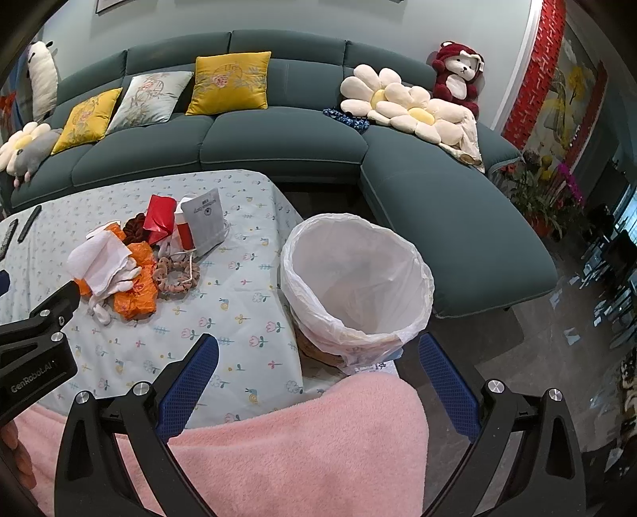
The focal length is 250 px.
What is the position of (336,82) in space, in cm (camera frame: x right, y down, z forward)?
(9.3, -109.3, 115.0)

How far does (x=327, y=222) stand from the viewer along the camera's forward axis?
43.5 cm

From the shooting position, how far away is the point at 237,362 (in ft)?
0.911

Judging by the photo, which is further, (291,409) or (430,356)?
(291,409)

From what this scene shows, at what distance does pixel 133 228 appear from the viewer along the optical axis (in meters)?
0.347

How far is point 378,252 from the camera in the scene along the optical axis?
0.481 m

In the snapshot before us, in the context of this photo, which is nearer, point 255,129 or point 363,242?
point 363,242

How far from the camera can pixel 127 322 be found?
0.271 metres

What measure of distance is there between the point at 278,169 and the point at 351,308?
0.651m

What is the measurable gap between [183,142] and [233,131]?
0.212 meters

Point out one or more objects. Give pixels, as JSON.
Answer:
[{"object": "bin", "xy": [414, 318]}]

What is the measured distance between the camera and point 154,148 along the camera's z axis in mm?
736

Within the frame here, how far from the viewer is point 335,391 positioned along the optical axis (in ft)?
0.814

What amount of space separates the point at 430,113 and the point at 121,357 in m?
1.643

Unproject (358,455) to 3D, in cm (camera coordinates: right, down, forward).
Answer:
(3.2, 15.8, 16.0)

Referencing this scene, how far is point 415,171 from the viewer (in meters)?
0.808

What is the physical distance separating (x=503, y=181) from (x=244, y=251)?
2.148m

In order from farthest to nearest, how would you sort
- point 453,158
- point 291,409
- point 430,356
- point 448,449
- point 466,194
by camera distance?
point 453,158
point 466,194
point 448,449
point 291,409
point 430,356
